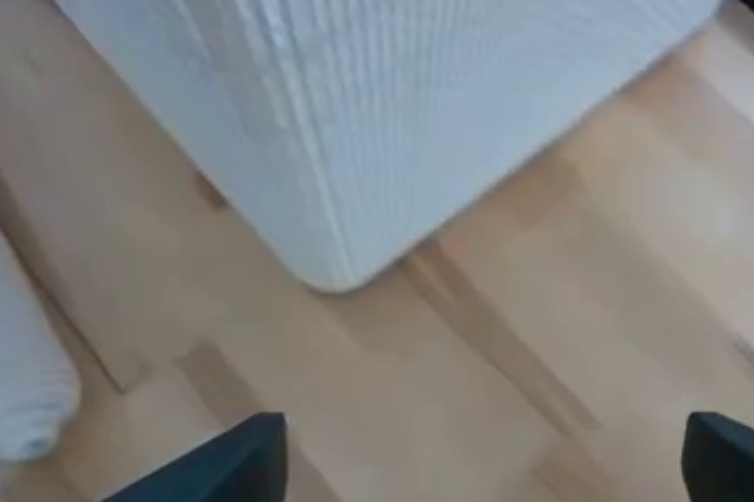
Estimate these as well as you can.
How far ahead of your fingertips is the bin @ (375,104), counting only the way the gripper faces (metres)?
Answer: about 0.10 metres
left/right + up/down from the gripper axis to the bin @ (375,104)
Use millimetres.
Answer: 26 millimetres left and 46 millimetres up
